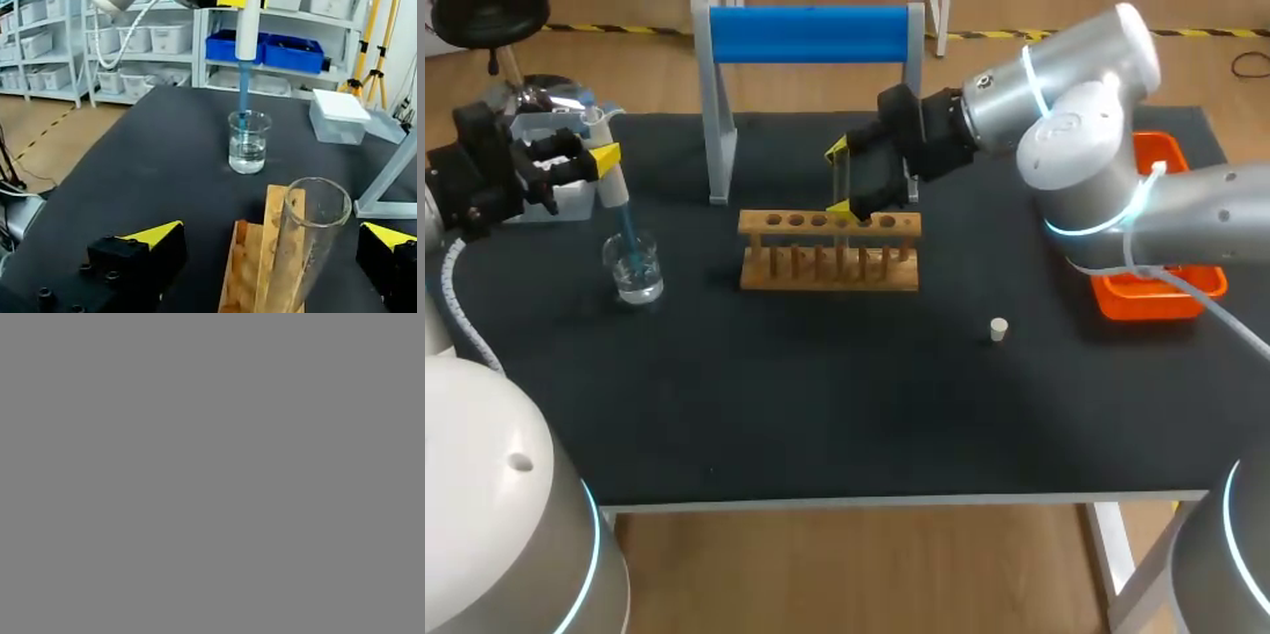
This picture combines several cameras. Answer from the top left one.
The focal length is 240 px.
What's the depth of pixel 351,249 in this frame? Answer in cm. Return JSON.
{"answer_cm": 25.7}
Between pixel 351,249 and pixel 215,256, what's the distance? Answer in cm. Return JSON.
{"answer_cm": 17.1}
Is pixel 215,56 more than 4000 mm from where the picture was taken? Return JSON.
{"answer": false}
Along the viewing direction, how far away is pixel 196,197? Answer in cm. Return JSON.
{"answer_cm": 34.9}
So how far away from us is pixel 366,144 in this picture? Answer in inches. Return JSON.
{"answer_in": 17.2}
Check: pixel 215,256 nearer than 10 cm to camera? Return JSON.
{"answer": false}
